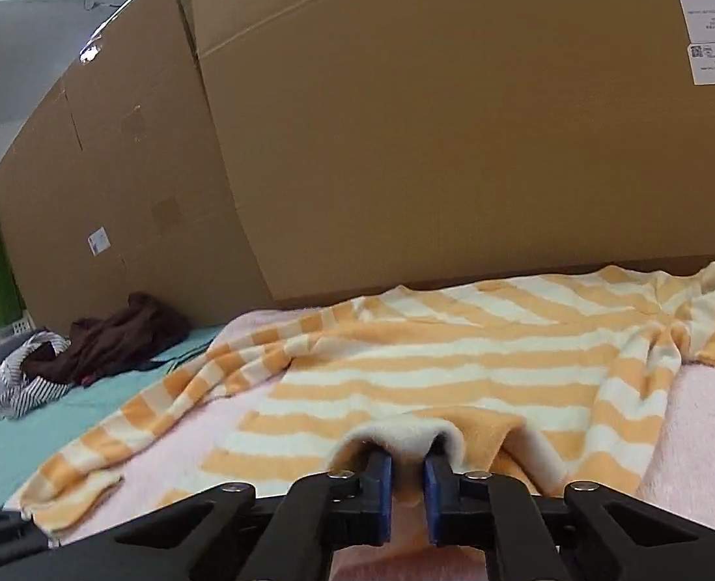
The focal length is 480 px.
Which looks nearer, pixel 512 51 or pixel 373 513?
pixel 373 513

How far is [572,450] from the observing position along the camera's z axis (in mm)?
239

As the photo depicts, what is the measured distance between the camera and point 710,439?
0.666 ft

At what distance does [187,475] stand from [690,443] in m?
0.354

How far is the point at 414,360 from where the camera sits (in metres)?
0.418

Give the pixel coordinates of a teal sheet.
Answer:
(75, 423)

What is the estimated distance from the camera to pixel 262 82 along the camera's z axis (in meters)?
0.533

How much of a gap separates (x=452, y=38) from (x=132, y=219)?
0.556 metres

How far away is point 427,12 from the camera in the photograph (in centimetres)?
42.3

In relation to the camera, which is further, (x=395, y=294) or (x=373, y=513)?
(x=395, y=294)

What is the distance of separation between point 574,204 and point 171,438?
45.3 cm

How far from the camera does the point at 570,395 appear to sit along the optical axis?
0.291 meters

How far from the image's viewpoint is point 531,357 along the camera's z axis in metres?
0.353

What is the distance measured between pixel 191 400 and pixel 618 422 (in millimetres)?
392

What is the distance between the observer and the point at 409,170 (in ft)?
1.669

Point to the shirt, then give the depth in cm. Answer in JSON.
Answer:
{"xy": [467, 365], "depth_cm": 37.7}

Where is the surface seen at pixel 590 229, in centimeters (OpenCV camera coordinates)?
(23.0, -6.4, 44.1)

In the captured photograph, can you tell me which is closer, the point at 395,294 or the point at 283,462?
the point at 283,462

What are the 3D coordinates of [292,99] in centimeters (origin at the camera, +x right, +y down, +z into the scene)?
(-7.8, -21.9, 52.7)
